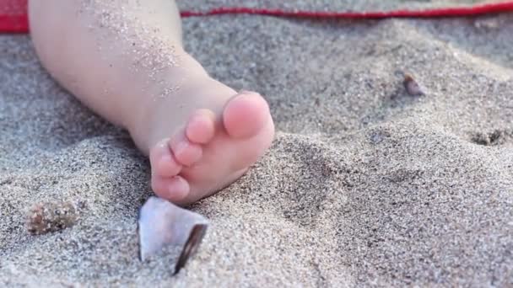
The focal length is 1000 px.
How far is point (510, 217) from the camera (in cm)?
38.4
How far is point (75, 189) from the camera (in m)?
0.419
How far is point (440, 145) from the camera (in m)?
0.440
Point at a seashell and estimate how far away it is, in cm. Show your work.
Location: (169, 230)
Edge pixels: (138, 220), (202, 239)
Apparent span = √((202 - 138)² + (239 - 220)²) = 67 px
Actual span ≈ 2.5 cm
Depth = focal length × actual span / apparent span = 1000 × 2.5 / 67 = 37.3 cm
